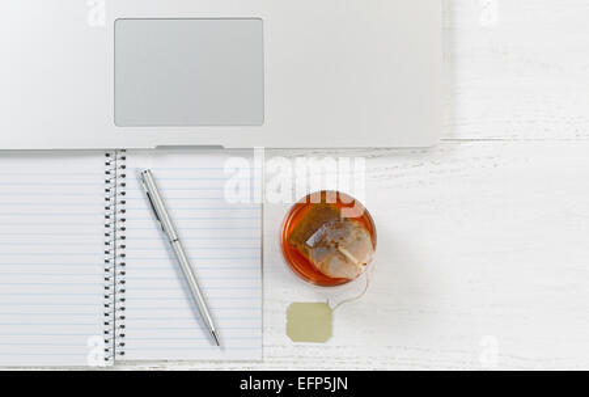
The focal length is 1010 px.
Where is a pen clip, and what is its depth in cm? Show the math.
Pixel: (151, 199)
Endpoints: (140, 173), (164, 231)
Size in pixels = sqrt((164 - 140)^2 + (231 - 173)^2) = 63 px
True size: about 4.5 cm
Depth = focal length * true size / size in pixels = 1010 * 4.5 / 63 = 72.1 cm
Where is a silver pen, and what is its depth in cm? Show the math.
Pixel: (177, 248)
Endpoints: (143, 170), (220, 345)
Size in pixels = sqrt((220 - 143)^2 + (345 - 170)^2) = 191 px
True size: about 13.7 cm
Depth = focal length * true size / size in pixels = 1010 * 13.7 / 191 = 72.4 cm
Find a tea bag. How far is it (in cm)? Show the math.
Pixel: (333, 243)
Endpoints: (301, 222), (367, 264)
Size in pixels = sqrt((367 - 301)^2 + (264 - 222)^2) = 78 px
True size: about 5.2 cm
Depth = focal length * true size / size in pixels = 1010 * 5.2 / 78 = 67.3 cm
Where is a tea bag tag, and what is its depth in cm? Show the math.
Pixel: (309, 322)
Endpoints: (287, 321), (331, 324)
Size in pixels = sqrt((331 - 287)^2 + (324 - 321)^2) = 44 px
True size: about 3.2 cm
Depth = focal length * true size / size in pixels = 1010 * 3.2 / 44 = 73.5 cm
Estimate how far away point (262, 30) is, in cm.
72.2
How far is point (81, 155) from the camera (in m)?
0.73
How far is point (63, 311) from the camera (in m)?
0.73
